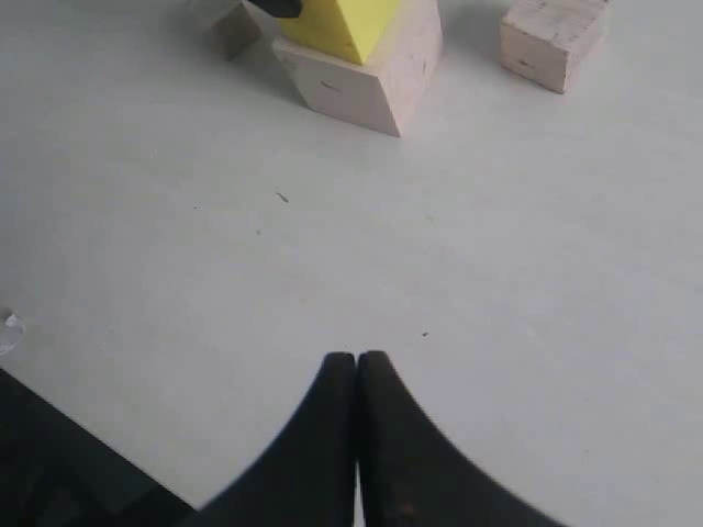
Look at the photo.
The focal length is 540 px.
In this photo, of the spot at (147, 120) and the spot at (575, 134), the more distant one is the spot at (147, 120).
The spot at (533, 434) and the spot at (389, 265) are 13.7cm apart.
The distance between the lens and the spot at (389, 265) is 37.4cm.
